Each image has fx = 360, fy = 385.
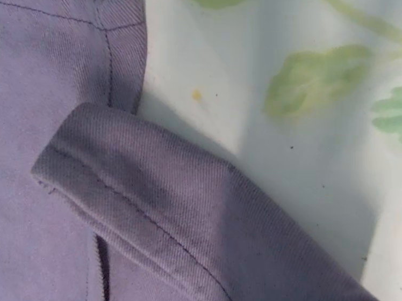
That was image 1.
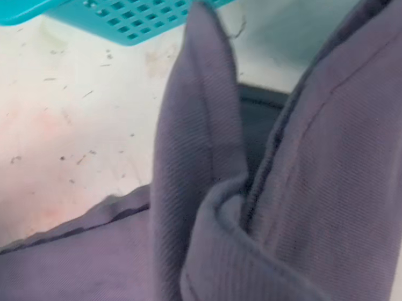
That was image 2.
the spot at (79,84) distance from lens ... 12.0 in
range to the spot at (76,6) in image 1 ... 7.7 in
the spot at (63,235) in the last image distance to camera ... 10.7 in
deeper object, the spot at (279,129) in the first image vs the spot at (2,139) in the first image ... The spot at (2,139) in the first image
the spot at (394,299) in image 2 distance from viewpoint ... 7.9 in
